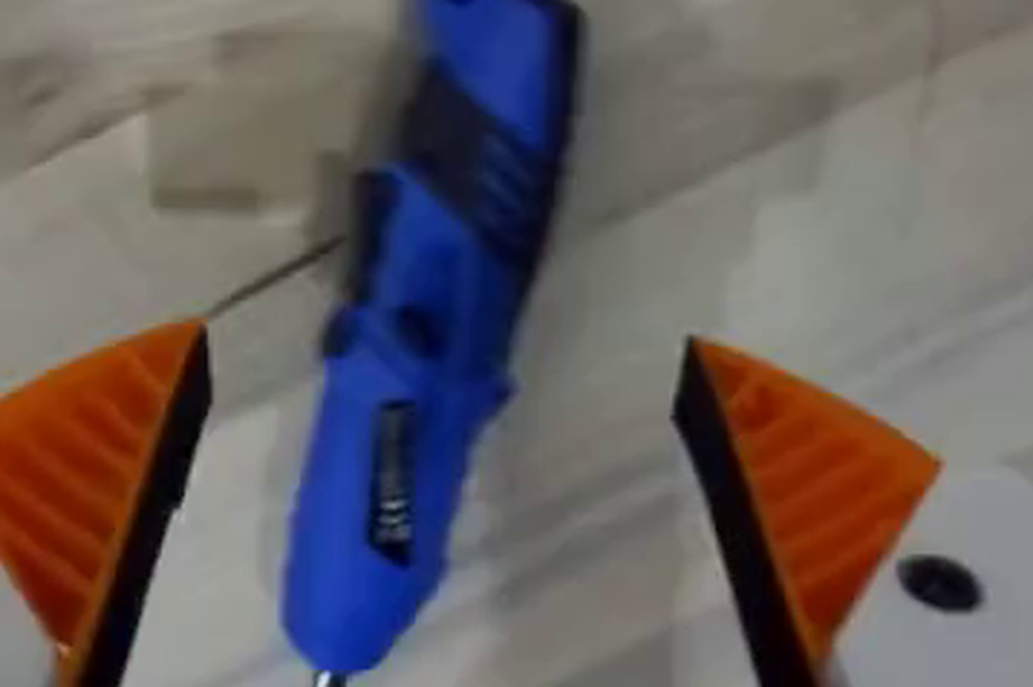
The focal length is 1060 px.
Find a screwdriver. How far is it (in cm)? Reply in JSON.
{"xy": [422, 356], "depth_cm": 27.1}
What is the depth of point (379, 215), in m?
0.270
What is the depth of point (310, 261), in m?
0.303
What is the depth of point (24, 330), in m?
0.302
